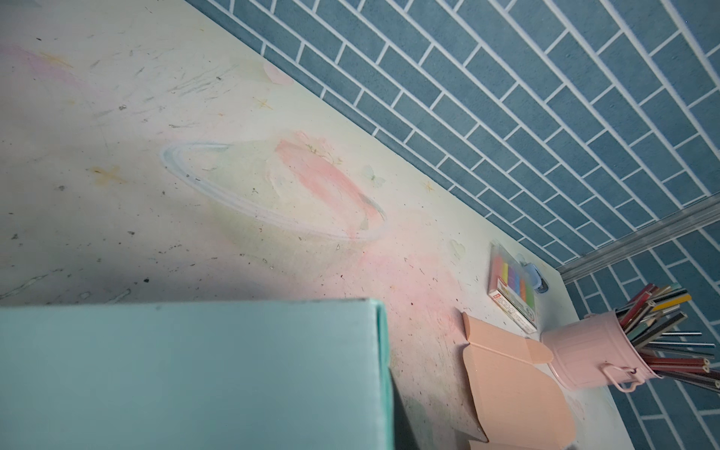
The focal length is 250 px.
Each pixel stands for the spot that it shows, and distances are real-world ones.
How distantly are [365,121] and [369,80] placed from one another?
0.245 ft

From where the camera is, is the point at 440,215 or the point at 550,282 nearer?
the point at 440,215

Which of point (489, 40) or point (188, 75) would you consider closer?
point (188, 75)

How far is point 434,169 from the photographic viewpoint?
0.582 m

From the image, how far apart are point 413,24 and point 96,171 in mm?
453

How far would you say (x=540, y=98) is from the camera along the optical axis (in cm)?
45.4

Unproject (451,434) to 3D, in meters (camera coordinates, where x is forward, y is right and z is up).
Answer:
(0.264, 0.088, -0.193)

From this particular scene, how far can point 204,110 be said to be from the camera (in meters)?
0.312

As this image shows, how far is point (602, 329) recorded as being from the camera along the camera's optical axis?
0.380m

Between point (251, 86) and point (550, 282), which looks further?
point (550, 282)

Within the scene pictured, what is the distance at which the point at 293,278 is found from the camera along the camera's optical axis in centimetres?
25.9

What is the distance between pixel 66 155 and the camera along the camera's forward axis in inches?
8.20

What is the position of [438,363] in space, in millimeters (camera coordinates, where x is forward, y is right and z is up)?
(303, 86, -143)

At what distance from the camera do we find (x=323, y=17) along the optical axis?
1.397 ft

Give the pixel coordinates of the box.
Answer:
(186, 374)

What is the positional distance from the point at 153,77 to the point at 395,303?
381 millimetres

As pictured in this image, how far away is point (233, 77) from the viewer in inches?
14.78

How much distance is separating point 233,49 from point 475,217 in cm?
54.8
